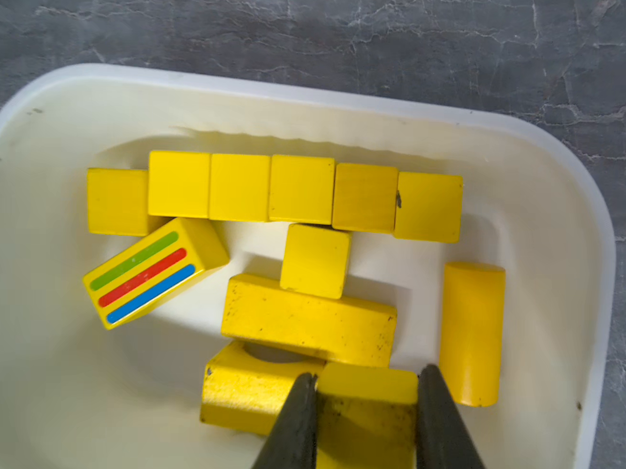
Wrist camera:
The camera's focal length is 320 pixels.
Query: Guess how far the striped brick @ x=146, y=275 is from the lens. (Unit: m) Leave out the unit.
Result: 0.17
Query: Could you check if the cylinder @ x=471, y=335 is closer to the camera than 0.09 m? Reply YES or NO.
Result: NO
Query: Where along the depth axis is the yellow bar @ x=365, y=433, counting from the camera? (Unit: m) Leave out the unit.
Result: 0.08
Query: Please determine whether pixel x=328, y=243 is closer to the camera than pixel x=578, y=196. Reply YES or NO.
Result: NO
Query: What's the depth of pixel x=234, y=187 in this frame? (Unit: m) Leave out the unit.
Result: 0.16
